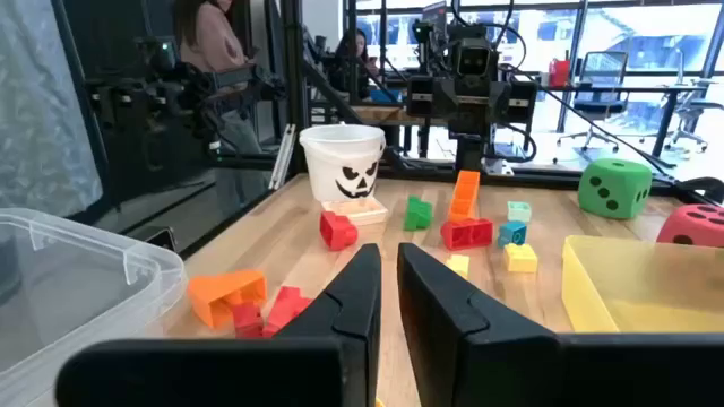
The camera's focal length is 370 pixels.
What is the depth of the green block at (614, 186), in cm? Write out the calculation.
Actual size ~ 9.8 cm
Edges: (607, 217), (621, 159)
Apparent size = sqrt((621 - 607)**2 + (217 - 159)**2) = 60 px
Distance = focal length * actual size / apparent size = 370 * 9.8 / 60 = 60.4 cm
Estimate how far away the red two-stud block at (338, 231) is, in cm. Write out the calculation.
Actual size ~ 4.7 cm
Edges: (338, 216), (338, 250)
Apparent size = 250 - 216 = 34 px
Distance = focal length * actual size / apparent size = 370 * 4.7 / 34 = 51.1 cm
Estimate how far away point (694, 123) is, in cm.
423.9
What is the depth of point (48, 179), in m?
2.18
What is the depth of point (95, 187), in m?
2.52
